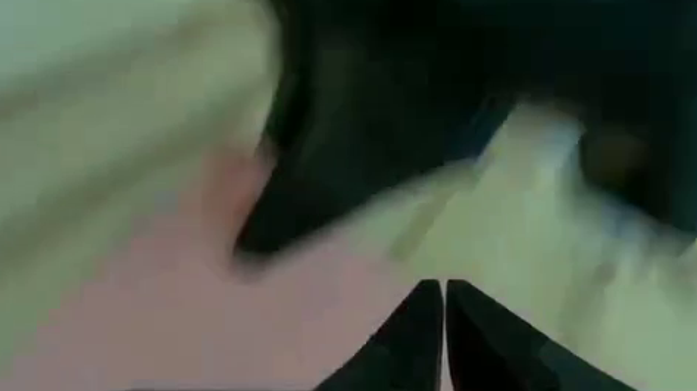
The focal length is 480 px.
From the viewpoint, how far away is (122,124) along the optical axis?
254 mm

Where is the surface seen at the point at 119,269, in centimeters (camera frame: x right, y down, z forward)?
(-9.7, 3.2, 21.0)

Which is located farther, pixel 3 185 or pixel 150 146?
pixel 150 146

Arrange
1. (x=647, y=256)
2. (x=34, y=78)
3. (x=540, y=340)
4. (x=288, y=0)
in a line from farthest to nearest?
(x=647, y=256) > (x=34, y=78) > (x=288, y=0) > (x=540, y=340)

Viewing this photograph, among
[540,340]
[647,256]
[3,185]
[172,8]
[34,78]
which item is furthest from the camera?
[647,256]

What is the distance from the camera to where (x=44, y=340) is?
7.20 inches

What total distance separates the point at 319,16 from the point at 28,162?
0.523 feet

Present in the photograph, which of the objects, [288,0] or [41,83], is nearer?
[288,0]

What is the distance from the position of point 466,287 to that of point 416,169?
0.050 metres

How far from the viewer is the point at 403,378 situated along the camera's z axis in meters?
0.060

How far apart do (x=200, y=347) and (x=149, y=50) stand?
17.8 centimetres

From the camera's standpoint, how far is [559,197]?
1.357 ft

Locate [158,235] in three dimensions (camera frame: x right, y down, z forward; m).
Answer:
(-0.087, 0.019, 0.227)

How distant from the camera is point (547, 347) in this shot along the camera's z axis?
2.64 inches

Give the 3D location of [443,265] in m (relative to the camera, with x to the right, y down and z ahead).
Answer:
(0.061, 0.045, 0.299)

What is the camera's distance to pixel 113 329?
0.194 m

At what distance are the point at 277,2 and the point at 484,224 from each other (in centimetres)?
24.8

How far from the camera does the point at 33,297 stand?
0.190 m

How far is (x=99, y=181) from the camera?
230mm

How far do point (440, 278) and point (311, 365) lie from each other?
10.6 cm

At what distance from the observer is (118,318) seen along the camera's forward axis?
19.8cm

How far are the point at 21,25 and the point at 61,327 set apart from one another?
163 millimetres

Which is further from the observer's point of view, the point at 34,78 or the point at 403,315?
the point at 34,78
